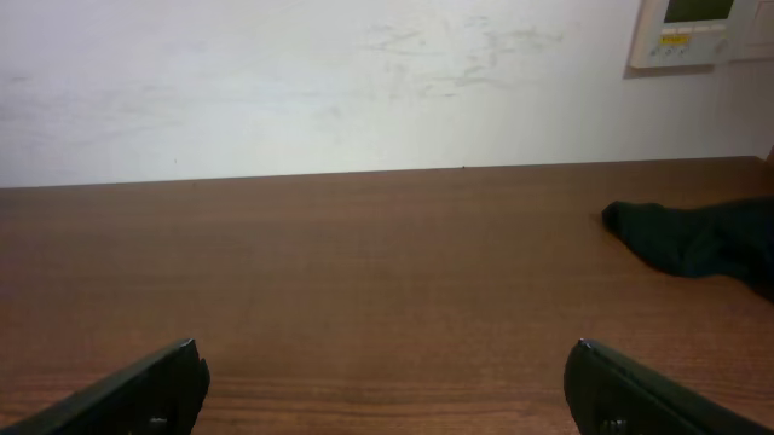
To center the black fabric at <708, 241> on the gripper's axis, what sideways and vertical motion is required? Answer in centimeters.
It's 30.7 centimeters right and 10.4 centimeters down.

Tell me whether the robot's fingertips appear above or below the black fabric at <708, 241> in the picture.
In the picture, the robot's fingertips are below the black fabric at <708, 241>.

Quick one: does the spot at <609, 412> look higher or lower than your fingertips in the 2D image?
In the 2D image, the spot at <609, 412> appears lower than the fingertips.

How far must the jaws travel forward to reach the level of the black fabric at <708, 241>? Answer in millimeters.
Approx. 257 millimeters.

